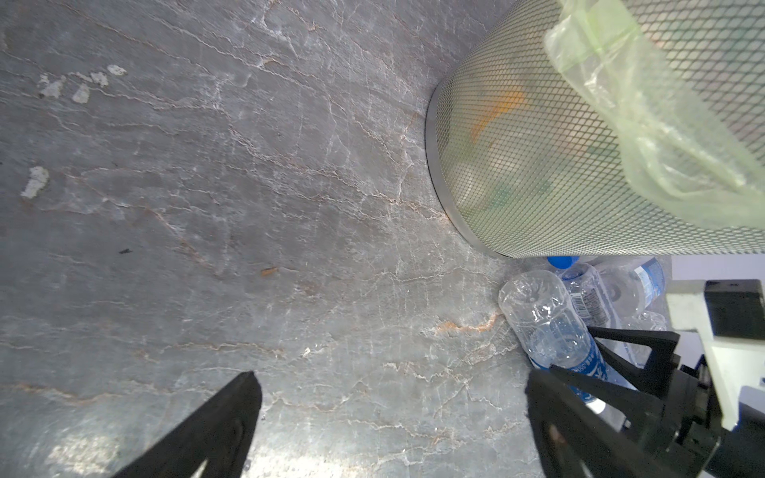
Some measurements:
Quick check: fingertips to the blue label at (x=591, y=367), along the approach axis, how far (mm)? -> 115
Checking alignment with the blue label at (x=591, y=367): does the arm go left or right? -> right
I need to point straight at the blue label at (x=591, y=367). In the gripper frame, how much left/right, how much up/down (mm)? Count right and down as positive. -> [199, 136]
